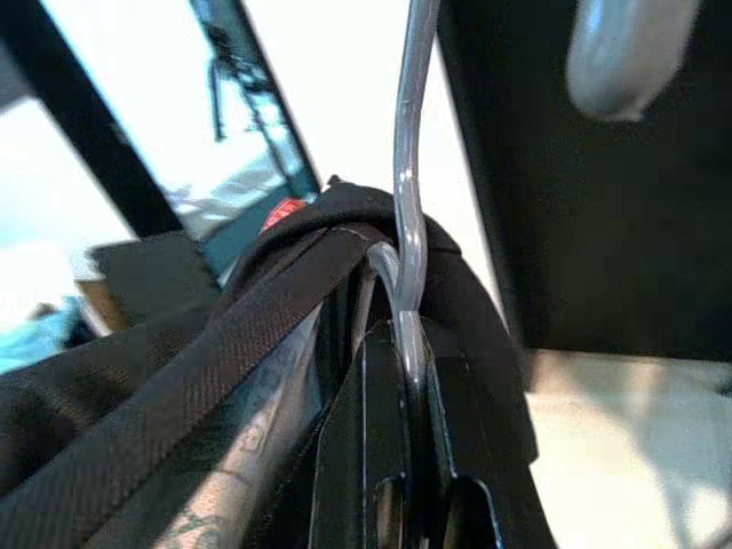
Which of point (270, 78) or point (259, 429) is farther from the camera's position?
point (270, 78)

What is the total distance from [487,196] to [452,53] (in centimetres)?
26.7

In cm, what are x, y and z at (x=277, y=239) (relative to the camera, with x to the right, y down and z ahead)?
(-2.6, -0.9, 13.7)

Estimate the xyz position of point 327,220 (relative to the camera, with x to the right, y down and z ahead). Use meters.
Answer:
(-0.011, -0.014, 0.134)

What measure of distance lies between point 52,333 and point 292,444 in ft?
3.761

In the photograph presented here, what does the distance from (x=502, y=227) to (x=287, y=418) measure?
0.880m

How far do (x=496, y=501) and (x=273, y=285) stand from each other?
6.9 centimetres

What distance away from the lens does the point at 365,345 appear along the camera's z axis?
0.277ft

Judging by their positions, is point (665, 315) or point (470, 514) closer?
point (470, 514)

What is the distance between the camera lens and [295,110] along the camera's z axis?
917 millimetres

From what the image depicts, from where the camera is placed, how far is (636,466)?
827 millimetres

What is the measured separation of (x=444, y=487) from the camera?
65 mm

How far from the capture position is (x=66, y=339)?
3.381ft

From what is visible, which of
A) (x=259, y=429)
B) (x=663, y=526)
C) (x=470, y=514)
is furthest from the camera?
(x=663, y=526)

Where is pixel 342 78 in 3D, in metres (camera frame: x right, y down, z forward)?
(-0.044, -0.342, 0.829)

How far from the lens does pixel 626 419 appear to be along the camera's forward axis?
0.878 metres

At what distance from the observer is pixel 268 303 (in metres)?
0.105

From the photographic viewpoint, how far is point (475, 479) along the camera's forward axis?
6.3 cm

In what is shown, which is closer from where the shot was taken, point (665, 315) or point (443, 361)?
point (443, 361)

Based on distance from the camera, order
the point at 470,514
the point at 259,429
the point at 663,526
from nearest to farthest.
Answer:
1. the point at 470,514
2. the point at 259,429
3. the point at 663,526

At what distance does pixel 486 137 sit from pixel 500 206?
0.141 meters

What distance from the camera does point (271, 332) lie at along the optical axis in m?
0.099

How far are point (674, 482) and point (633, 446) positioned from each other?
0.252 feet
